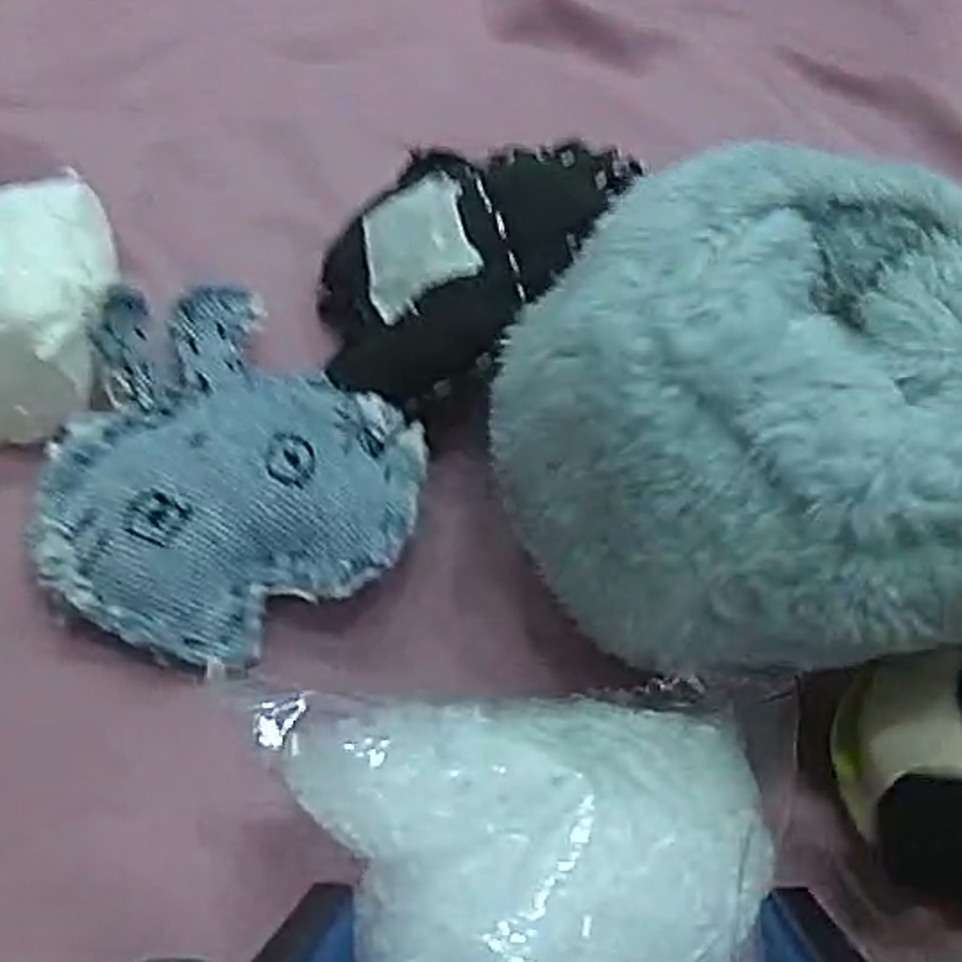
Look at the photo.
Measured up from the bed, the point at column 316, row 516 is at 1.6 centimeters.
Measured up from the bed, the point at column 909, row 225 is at 8.2 centimeters.
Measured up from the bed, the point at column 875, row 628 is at 5.9 centimeters.
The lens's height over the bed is 19.3 centimeters.
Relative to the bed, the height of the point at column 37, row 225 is 2.6 centimeters.
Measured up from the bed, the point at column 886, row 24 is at 0.0 centimeters.
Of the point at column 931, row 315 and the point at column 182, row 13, the point at column 931, row 315 is higher.
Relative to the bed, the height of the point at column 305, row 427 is 1.7 centimeters.
